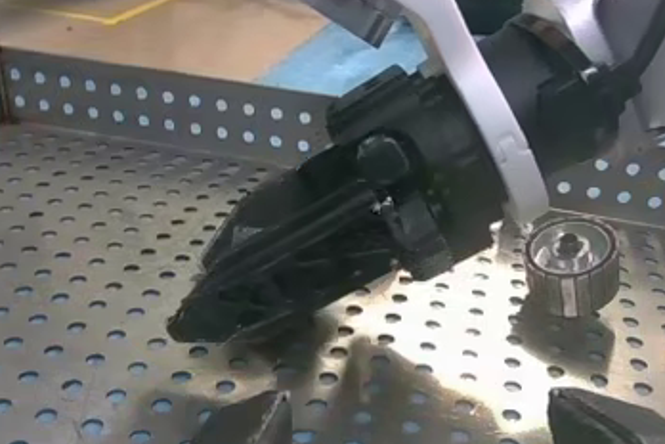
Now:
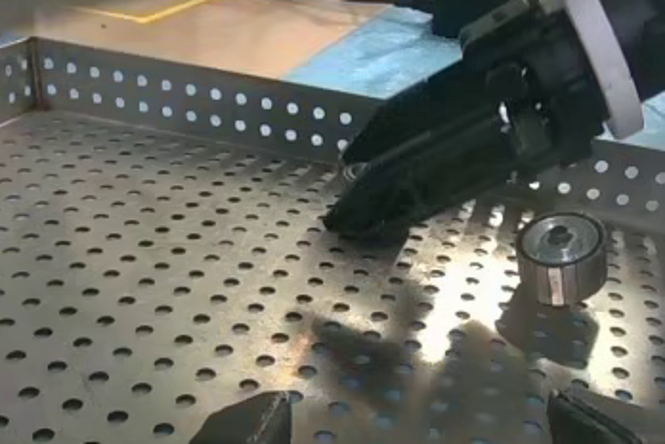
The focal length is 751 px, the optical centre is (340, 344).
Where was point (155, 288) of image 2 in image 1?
[146, 316]
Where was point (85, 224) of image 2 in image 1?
[65, 249]
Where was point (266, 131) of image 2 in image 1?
[249, 137]
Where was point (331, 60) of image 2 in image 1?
[308, 58]
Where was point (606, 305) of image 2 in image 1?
[619, 312]
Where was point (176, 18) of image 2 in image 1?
[145, 18]
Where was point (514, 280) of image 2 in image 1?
[523, 290]
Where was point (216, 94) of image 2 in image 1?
[195, 101]
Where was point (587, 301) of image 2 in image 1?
[601, 310]
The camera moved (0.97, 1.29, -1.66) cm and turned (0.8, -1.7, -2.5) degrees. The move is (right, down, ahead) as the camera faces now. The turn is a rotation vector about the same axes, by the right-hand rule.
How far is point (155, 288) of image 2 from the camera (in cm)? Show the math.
Match in image 1: (146, 316)
Lens distortion: small
Without the rotation = (146, 316) rotated by (-0.8, 1.7, 2.5) degrees = (171, 319)
Parallax in y = 319 - 288 = 31 px
Pixels from centre = 319 - 344 = -25 px
Depth = (focal length * move down - pixels from centre * move ahead) / parallax = (751 * 1.29 - (-25) * (-1.66)) / 31 = (968.79 - 41.5) / 31 = 927.29 / 31 = 29.9 cm
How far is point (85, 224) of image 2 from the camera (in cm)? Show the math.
Match in image 1: (65, 249)
Lens distortion: small
Without the rotation = (65, 249) rotated by (-0.8, 1.7, 2.5) degrees = (95, 249)
Parallax in y = 249 - 224 = 25 px
Pixels from centre = 249 - 344 = -95 px
Depth = (focal length * move down - pixels from centre * move ahead) / parallax = (751 * 1.29 - (-95) * (-1.66)) / 25 = (968.79 - 157.7) / 25 = 811.09 / 25 = 32.4 cm
